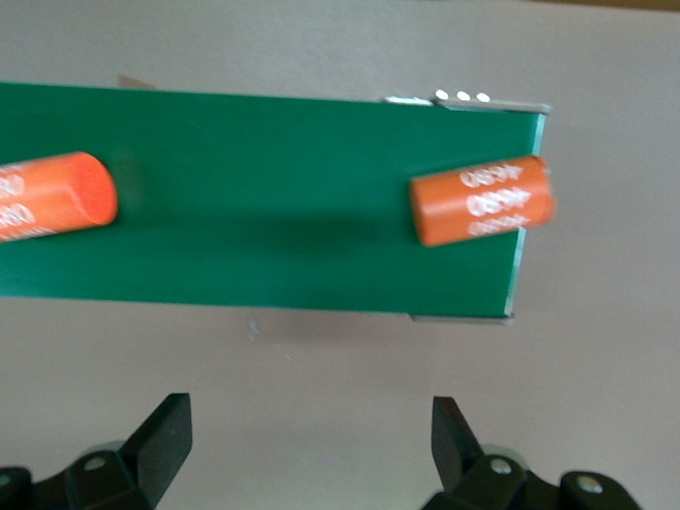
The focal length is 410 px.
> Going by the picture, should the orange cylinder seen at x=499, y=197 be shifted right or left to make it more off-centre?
right
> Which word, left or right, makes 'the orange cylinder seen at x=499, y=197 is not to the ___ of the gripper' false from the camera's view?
right
